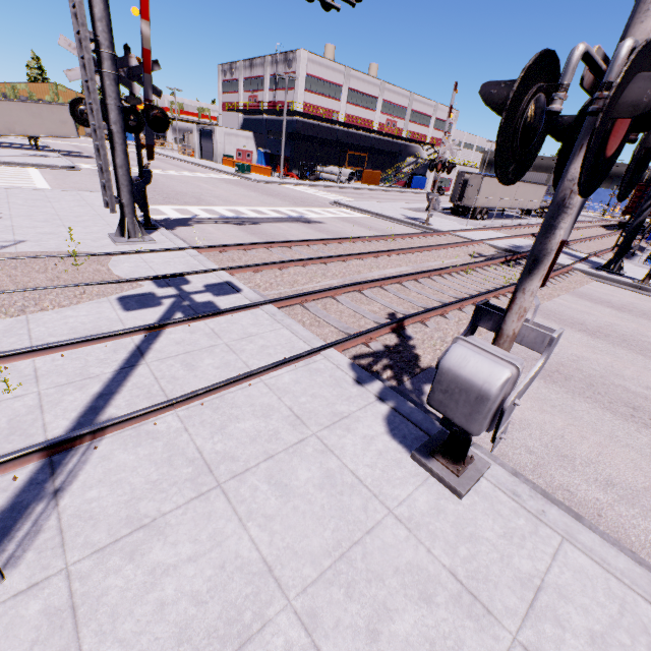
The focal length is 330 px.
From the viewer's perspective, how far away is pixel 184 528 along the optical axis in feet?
9.57

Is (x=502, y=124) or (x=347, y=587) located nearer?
(x=502, y=124)

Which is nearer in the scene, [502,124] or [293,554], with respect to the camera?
[502,124]

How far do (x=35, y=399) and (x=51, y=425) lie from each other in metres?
0.60

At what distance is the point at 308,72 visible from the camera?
44.1 m

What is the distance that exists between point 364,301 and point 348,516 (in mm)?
6037

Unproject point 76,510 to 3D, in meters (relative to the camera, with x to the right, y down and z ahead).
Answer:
(-2.24, 1.67, 2.94)

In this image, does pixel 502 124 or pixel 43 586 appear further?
pixel 43 586

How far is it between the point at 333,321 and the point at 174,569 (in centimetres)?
523

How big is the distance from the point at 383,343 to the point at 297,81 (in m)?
50.0

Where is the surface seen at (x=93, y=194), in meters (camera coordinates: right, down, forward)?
(-11.26, -6.33, 15.77)

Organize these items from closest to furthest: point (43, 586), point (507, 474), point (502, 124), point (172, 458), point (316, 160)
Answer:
point (502, 124), point (43, 586), point (172, 458), point (507, 474), point (316, 160)

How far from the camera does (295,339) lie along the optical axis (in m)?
6.12

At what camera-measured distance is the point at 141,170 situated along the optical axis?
10828 mm

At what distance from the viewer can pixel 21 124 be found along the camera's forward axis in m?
29.0

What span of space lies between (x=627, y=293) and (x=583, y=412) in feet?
37.4

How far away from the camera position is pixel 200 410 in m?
4.21

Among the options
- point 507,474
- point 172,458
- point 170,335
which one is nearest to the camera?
point 172,458

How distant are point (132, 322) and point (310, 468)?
4.32 meters

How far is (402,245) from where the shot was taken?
50.8 feet

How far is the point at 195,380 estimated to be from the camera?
4.70 m

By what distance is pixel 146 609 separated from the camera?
2.39 metres

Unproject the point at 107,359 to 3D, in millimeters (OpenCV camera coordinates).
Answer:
(-3263, 510, 4867)
